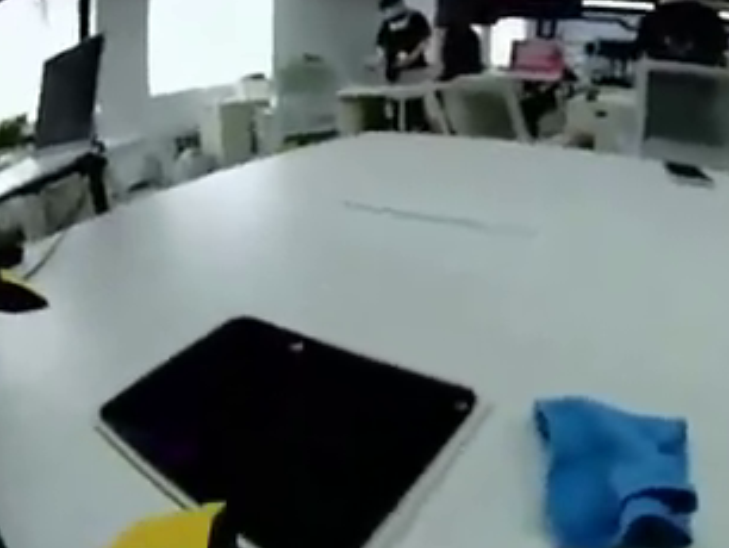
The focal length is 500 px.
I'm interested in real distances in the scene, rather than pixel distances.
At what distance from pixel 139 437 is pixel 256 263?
0.285 meters

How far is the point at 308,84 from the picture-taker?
153.00 inches

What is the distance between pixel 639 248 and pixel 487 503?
40.0cm

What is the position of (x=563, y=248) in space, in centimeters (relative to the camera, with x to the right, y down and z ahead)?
(21.4, -2.8, 51.4)

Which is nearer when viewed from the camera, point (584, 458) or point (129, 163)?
point (584, 458)

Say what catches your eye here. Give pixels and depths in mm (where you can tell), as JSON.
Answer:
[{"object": "cloth", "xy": [618, 475], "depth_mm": 196}, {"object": "mirror", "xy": [291, 434]}]

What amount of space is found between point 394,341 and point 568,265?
8.48 inches

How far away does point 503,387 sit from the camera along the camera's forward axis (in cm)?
30.9

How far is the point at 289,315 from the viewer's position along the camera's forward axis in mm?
434

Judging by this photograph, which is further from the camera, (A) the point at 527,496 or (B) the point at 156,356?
(B) the point at 156,356

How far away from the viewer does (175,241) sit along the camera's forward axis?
0.658m

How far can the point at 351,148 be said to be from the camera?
1.208 meters

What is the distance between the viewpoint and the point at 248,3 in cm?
539.9

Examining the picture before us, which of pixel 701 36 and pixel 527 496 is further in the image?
pixel 701 36

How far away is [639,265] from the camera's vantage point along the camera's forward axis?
1.514ft

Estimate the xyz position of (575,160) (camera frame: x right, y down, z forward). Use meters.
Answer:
(0.423, -0.239, 0.950)

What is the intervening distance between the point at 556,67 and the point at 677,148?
4.828 feet

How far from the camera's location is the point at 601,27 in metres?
5.647
